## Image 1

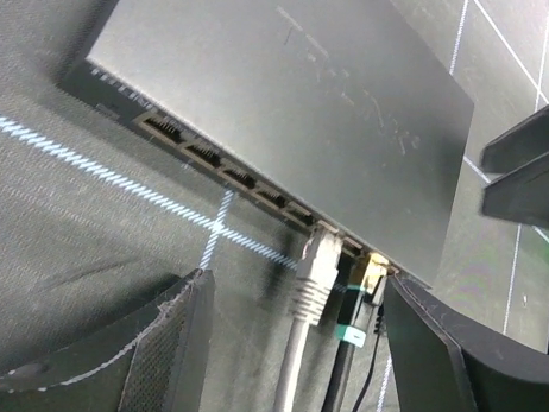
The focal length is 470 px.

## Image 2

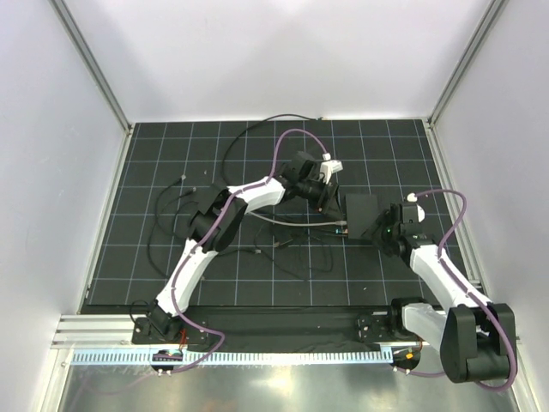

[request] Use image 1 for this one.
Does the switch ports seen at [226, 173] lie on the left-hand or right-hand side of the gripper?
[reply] left
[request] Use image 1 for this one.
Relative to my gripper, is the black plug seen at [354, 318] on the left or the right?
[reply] right
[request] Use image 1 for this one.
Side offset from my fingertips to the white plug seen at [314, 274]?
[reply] right: 5 millimetres
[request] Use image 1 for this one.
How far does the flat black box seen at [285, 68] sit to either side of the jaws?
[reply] left: 4 millimetres
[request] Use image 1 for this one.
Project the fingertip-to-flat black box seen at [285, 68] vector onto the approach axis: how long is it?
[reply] roughly 55 millimetres
